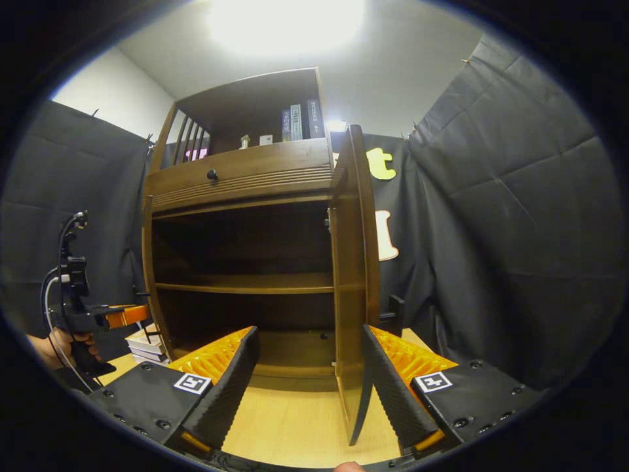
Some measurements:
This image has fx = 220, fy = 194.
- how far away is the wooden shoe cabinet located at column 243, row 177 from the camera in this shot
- approximately 45.8 cm
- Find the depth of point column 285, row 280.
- approximately 54.5 cm
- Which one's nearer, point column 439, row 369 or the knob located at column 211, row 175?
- point column 439, row 369
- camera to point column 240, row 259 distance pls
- approximately 83.7 cm
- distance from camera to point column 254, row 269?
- approximately 83.6 cm
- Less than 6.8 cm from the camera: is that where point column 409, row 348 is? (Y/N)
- N
